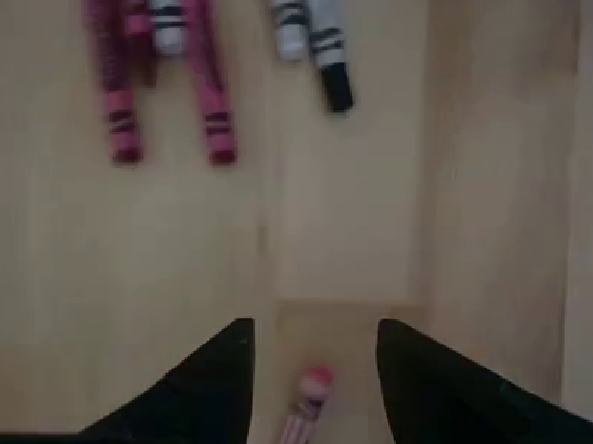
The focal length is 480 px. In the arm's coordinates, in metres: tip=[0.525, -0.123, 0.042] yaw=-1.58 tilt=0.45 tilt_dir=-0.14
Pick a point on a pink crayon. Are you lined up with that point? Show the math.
Pink crayon: at (306, 406)
Going straight down, the gripper lands at: (304, 333)
Offset right in the picture: about 0.000 m
Offset up in the picture: about -0.021 m
Picture right, in the arm's axes = (cos(yaw), sin(yaw)) = (cos(-1.58), sin(-1.58)) = (-0.009, -1.000)
Picture up, in the arm's axes = (-sin(yaw), cos(yaw)) = (1.000, -0.009)
Move = offset right * picture right + offset up * picture up = 0.000 * (-0.009, -1.000) + (-0.021) * (1.000, -0.009) = (-0.021, 0.000) m
New position = tip + move = (0.525, -0.123) + (-0.021, 0.000) = (0.504, -0.123) m
Distance to move = sqrt((-0.021)^2 + 0.000^2) = 0.021 m
Lined up (within 0.02 m)? 0.021 >= 0.02, so no
